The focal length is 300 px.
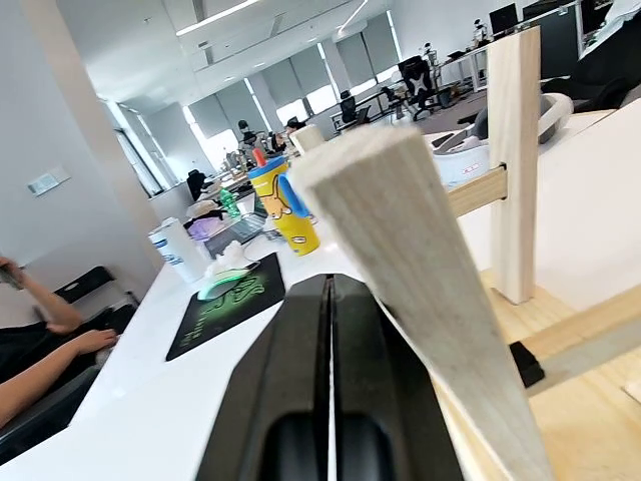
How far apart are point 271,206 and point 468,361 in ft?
1.653

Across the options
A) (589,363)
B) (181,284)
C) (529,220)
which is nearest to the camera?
(589,363)

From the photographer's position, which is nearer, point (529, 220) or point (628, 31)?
point (529, 220)

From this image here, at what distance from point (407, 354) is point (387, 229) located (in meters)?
0.026

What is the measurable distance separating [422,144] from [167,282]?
84.2 centimetres

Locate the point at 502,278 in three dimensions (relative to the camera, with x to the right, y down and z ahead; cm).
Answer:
(14.9, 1.3, 25.9)

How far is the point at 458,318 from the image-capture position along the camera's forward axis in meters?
0.070

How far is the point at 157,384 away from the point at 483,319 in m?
0.461

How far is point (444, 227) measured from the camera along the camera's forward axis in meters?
0.062

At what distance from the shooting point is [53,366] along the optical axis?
0.872 m

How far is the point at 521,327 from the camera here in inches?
9.17

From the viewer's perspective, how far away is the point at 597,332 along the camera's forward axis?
114 millimetres

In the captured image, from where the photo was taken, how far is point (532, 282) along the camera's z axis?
0.808 ft

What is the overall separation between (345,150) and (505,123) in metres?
0.189

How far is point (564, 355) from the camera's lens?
11.6 centimetres

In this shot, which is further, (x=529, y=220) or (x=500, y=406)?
(x=529, y=220)

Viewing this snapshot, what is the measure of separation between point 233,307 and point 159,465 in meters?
0.251

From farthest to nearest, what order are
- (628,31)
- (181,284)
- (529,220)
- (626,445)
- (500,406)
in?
1. (628,31)
2. (181,284)
3. (529,220)
4. (626,445)
5. (500,406)

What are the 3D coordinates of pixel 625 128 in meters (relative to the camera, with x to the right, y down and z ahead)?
(0.458, -0.206, 0.460)

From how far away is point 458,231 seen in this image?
63 mm

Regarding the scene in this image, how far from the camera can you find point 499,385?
0.273ft

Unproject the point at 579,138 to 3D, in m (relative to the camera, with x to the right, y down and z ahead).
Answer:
(0.411, -0.202, 0.494)
